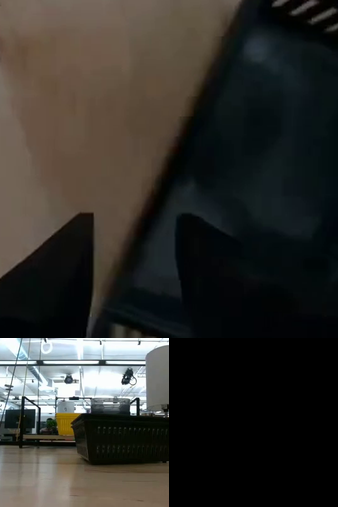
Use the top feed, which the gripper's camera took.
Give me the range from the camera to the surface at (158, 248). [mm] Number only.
168
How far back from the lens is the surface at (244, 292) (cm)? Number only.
7.1
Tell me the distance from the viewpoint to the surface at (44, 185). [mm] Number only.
157
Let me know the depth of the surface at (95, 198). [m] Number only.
0.163
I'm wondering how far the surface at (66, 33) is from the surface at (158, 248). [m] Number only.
0.092
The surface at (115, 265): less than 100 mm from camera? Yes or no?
No
